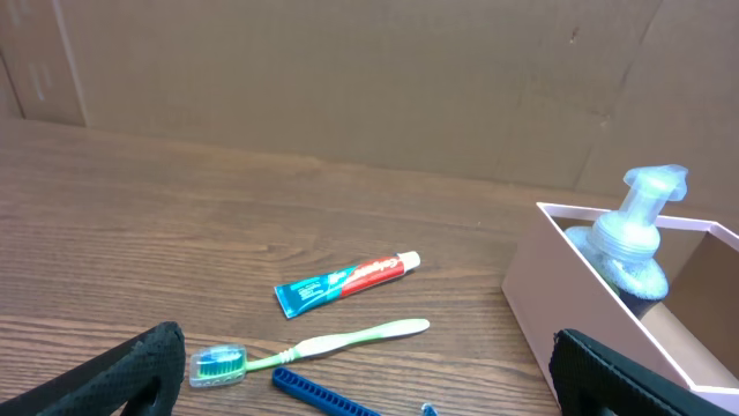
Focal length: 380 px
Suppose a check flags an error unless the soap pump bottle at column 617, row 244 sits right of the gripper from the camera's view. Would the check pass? yes
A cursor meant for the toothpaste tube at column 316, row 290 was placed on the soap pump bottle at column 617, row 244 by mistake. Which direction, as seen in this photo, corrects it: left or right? left
